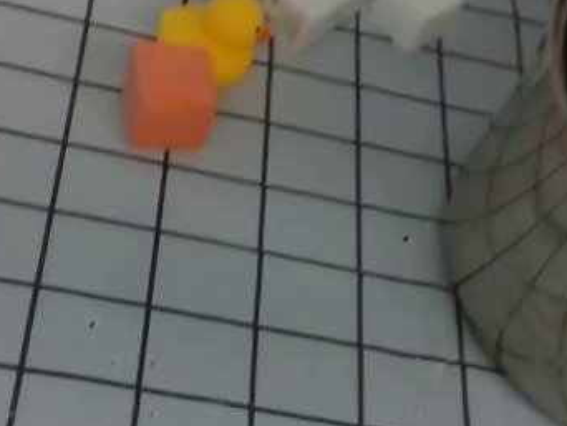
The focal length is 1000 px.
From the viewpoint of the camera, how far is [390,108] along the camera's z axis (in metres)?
0.547

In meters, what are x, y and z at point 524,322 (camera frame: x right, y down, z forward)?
(0.103, 0.047, 0.438)

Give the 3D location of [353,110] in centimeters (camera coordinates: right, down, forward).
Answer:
(3.7, -5.4, 53.9)

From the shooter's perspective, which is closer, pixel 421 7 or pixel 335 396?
pixel 335 396

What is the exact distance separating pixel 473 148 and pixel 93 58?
8.04 inches

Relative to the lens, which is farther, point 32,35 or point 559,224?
point 32,35

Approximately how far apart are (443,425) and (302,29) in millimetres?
222

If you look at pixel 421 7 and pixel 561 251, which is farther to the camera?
pixel 421 7

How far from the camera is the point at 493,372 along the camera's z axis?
1.512 ft

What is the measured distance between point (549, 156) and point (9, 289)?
0.226 metres

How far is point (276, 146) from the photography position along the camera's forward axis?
0.507m

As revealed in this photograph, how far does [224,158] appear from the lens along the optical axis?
1.618 ft

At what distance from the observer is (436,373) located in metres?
0.451

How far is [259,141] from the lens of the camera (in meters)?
0.506

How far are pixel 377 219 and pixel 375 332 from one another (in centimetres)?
6.5

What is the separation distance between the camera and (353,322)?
0.456 meters

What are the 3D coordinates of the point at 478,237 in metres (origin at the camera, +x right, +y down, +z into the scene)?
(0.088, 0.012, 0.464)

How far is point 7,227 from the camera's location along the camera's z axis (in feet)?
1.419

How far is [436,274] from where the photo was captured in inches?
19.15

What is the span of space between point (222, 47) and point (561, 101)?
0.590ft

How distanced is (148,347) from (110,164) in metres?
0.098
